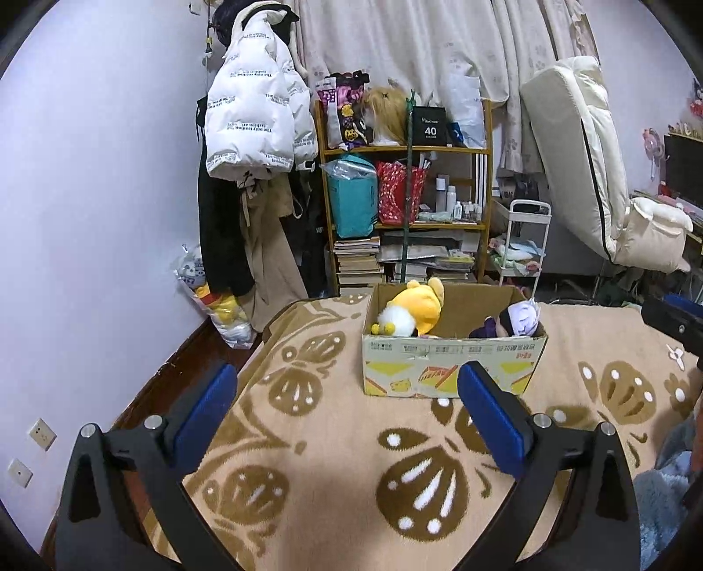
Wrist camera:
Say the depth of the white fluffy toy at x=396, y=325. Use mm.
355 millimeters
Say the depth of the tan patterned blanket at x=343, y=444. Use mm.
305 millimeters
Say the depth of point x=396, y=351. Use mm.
313 millimeters
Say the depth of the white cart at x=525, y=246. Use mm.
963 millimeters
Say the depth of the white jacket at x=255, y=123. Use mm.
638 millimeters
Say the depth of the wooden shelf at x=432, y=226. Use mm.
1064 millimeters
